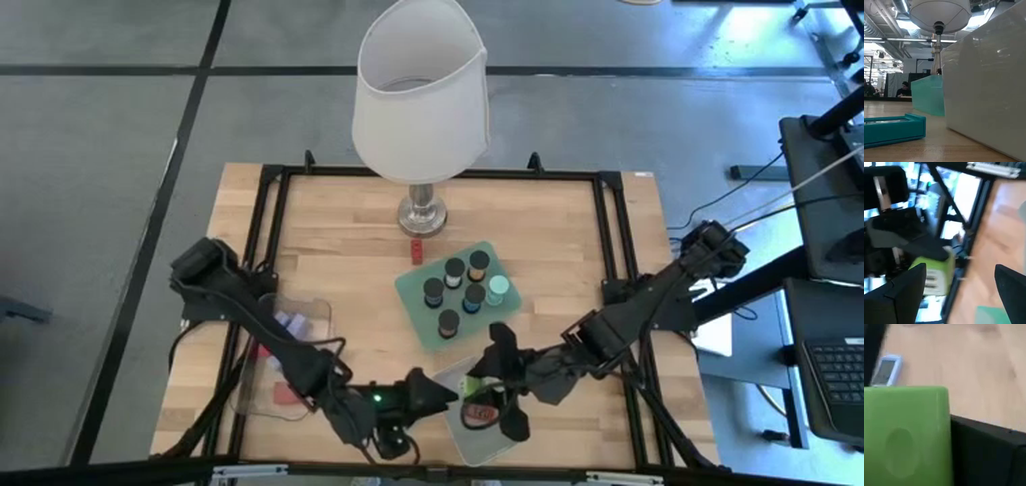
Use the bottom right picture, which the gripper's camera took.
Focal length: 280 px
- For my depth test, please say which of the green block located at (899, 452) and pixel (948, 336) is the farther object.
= pixel (948, 336)
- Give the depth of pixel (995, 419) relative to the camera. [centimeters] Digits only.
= 37.9
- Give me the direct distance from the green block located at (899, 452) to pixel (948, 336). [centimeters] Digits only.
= 39.2
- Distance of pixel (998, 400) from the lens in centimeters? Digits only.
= 39.1
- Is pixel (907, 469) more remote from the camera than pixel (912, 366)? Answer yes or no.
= No
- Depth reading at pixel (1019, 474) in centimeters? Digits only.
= 6.4
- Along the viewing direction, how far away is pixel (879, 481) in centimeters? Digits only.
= 8.0
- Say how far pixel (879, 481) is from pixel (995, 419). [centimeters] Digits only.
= 30.9
